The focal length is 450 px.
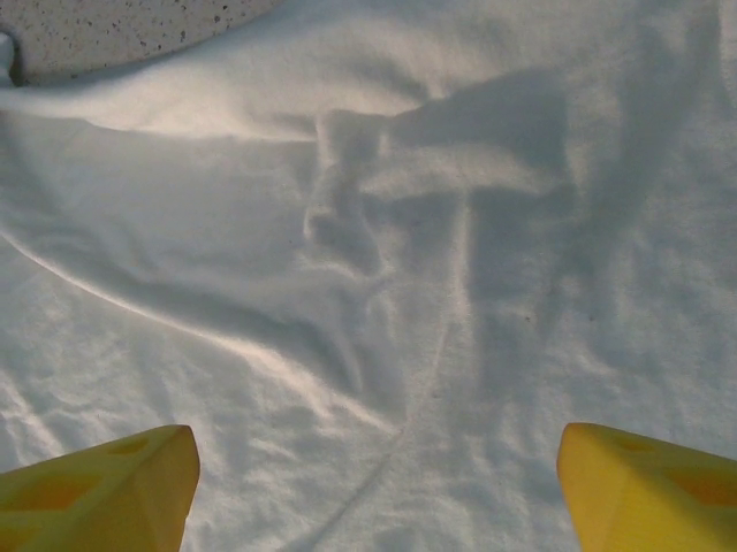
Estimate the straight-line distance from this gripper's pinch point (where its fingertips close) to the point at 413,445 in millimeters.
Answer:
93

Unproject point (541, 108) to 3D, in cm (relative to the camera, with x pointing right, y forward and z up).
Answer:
(6.4, 16.6, 6.4)

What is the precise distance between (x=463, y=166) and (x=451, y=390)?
0.087 metres

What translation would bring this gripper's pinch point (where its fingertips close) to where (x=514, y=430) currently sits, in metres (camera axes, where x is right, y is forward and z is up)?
(0.052, 0.075, -0.022)

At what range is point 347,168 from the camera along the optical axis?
190mm

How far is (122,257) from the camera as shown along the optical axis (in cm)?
22.7

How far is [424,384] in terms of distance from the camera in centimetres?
17.9

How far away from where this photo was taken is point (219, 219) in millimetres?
209

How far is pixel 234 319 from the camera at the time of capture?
0.206 m

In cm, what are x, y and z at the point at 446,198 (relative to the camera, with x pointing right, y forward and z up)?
(3.0, 17.7, 3.2)

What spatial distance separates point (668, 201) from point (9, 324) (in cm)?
32.7

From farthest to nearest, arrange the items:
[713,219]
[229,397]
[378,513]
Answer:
[229,397]
[378,513]
[713,219]

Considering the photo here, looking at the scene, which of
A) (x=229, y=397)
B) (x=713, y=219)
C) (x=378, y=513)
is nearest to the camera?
(x=713, y=219)

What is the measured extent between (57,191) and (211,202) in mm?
101

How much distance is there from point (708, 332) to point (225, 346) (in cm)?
19.0

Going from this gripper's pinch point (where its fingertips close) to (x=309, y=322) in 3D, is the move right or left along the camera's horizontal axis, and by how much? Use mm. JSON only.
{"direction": "left", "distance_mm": 28}

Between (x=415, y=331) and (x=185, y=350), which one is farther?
(x=185, y=350)

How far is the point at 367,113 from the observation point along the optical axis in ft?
0.615

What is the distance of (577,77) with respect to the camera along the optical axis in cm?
16.3

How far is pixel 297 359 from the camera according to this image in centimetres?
19.6

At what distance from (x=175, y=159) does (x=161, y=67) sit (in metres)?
0.041

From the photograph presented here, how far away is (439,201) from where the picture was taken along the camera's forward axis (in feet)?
0.583

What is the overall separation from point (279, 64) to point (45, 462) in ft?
0.556

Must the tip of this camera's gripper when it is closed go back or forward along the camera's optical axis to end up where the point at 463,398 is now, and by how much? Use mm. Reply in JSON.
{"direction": "forward", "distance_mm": 81}

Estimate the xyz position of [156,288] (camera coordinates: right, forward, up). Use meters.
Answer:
(-0.105, 0.220, -0.004)

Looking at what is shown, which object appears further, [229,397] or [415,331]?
[229,397]

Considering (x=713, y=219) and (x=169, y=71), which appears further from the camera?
(x=169, y=71)
